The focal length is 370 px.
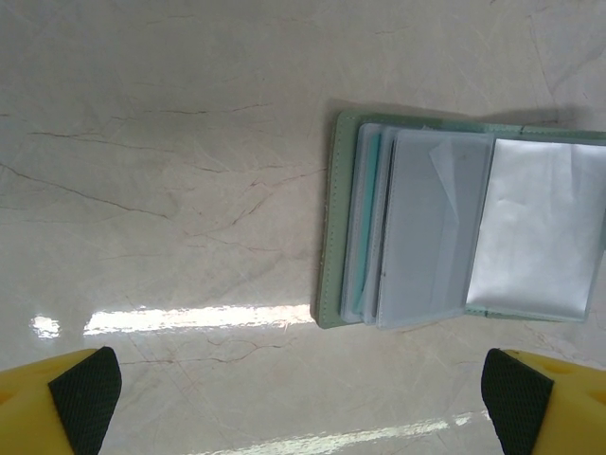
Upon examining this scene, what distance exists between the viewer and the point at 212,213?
159 millimetres

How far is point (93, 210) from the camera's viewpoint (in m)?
0.145

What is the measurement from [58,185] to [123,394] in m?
0.096

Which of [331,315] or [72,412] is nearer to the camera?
[72,412]

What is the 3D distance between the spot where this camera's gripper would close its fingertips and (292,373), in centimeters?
10.6

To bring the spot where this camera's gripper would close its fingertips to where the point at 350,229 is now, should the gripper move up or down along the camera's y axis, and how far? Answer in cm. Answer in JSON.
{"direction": "up", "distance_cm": 3.5}

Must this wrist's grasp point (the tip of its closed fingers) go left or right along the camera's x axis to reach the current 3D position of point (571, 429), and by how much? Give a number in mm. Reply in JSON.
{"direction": "right", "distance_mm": 47}

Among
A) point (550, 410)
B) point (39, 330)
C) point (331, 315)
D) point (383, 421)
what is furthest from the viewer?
point (383, 421)

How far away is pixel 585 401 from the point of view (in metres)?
0.064

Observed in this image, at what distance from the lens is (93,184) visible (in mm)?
142

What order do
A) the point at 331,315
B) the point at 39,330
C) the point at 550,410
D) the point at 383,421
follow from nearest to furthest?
1. the point at 550,410
2. the point at 39,330
3. the point at 331,315
4. the point at 383,421

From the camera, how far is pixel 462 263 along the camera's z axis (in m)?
0.190

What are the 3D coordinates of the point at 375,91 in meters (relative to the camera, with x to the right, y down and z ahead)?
(0.035, -0.062, 0.168)

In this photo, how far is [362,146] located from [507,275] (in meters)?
0.113

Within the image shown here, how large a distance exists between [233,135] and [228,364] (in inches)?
4.22

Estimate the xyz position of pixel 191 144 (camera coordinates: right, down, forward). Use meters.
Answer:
(-0.043, -0.034, 0.150)

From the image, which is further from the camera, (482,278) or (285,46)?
(482,278)

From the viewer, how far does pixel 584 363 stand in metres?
0.266

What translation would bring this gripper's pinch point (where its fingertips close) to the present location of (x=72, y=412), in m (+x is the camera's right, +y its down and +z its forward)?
(-0.047, 0.002, -0.018)

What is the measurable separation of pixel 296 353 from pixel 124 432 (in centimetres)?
8.8

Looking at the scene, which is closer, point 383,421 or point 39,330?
point 39,330

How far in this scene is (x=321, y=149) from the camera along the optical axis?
6.56 inches

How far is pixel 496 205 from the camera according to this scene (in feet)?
0.619

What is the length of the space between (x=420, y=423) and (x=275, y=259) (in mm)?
149

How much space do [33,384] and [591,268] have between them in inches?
9.46

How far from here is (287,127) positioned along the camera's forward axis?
0.160 meters

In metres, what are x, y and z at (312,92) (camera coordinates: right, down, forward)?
(0.007, -0.058, 0.159)
